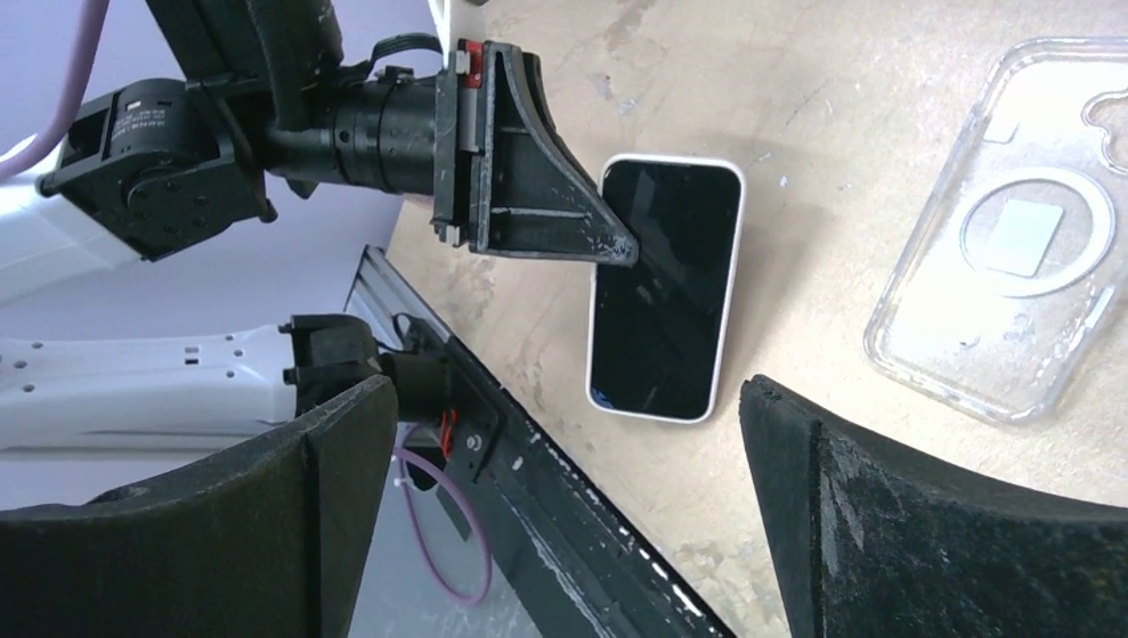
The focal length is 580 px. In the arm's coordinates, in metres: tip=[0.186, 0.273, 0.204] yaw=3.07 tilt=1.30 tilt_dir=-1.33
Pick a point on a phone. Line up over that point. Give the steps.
Phone: pixel (675, 196)
Going straight down, the gripper lands at: (875, 429)
Error right in the image ≈ -0.057 m
Error up in the image ≈ 0.119 m
Image right, in the arm's axes = (cos(yaw), sin(yaw)) = (cos(3.07), sin(3.07)) = (-0.997, 0.072)
Image up, in the arm's axes = (-sin(yaw), cos(yaw)) = (-0.072, -0.997)
Move = error right × image right + error up × image up = -0.057 × (-0.997, 0.072) + 0.119 × (-0.072, -0.997) = (0.048, -0.123) m
Goal = tip + move = (0.186, 0.273) + (0.048, -0.123) = (0.234, 0.150) m
Distance to move = √(0.048² + (-0.123)²) = 0.132 m
Already lined up (within 0.02 m)? 0.132 ≥ 0.02, so no
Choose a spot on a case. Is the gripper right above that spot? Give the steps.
Case: pixel (996, 306)
Going straight down, the gripper lands at: (875, 429)
Error right in the image ≈ 0.057 m
Error up in the image ≈ 0.047 m
Image right, in the arm's axes = (cos(yaw), sin(yaw)) = (cos(3.07), sin(3.07)) = (-0.997, 0.072)
Image up, in the arm's axes = (-sin(yaw), cos(yaw)) = (-0.072, -0.997)
Move = error right × image right + error up × image up = 0.057 × (-0.997, 0.072) + 0.047 × (-0.072, -0.997) = (-0.060, -0.043) m
Goal = tip + move = (0.186, 0.273) + (-0.060, -0.043) = (0.126, 0.230) m
Distance to move = √((-0.060)² + (-0.043)²) = 0.074 m
Lined up (within 0.02 m)? 0.074 ≥ 0.02, so no
